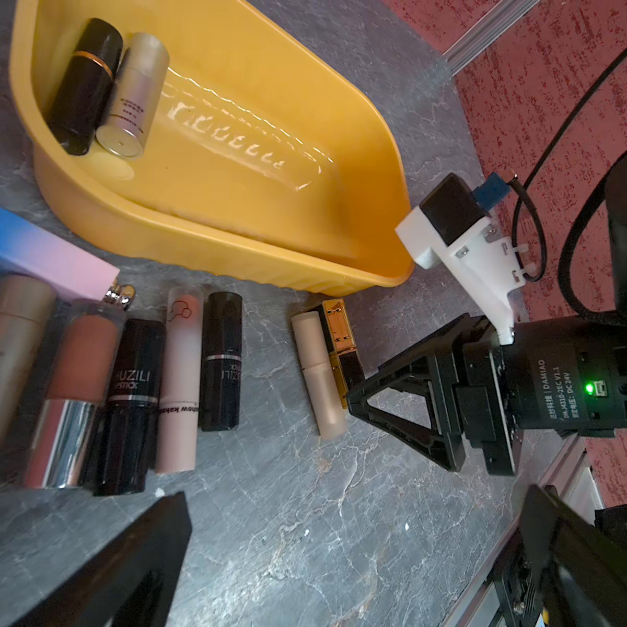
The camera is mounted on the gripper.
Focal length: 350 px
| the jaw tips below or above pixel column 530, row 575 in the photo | above |
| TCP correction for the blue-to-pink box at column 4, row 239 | 15 cm to the left and 5 cm up |
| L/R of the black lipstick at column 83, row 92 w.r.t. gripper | left |
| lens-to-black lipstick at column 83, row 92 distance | 18 cm |
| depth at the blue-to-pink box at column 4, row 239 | 15 cm |
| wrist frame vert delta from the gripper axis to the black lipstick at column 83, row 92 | 10 cm up |
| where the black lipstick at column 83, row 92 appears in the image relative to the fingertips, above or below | above |
